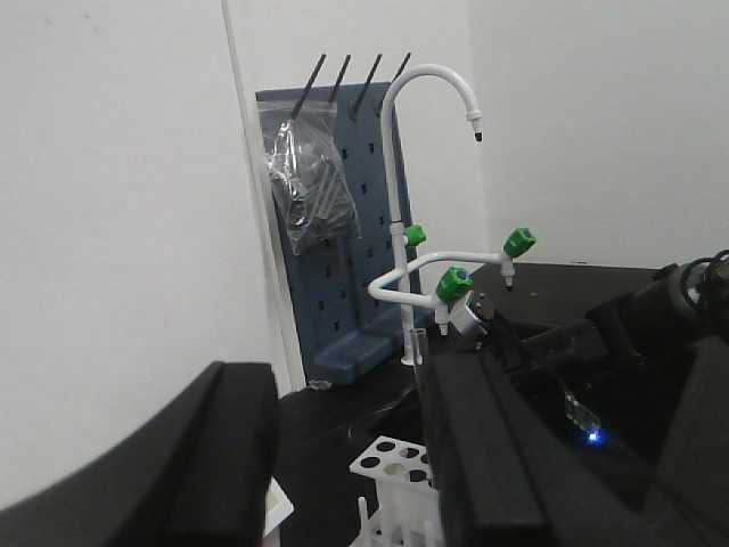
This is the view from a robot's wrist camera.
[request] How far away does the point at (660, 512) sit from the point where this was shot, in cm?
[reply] Around 65.2 centimetres.
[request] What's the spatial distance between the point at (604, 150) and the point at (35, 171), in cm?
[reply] I'd say 120.2 centimetres.
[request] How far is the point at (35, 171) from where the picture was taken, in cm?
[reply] 70.0 centimetres from the camera.
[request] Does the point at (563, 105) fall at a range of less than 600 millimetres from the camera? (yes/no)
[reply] no
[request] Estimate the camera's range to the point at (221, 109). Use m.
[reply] 0.916 metres or so.
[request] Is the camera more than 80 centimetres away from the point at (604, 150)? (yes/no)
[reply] yes
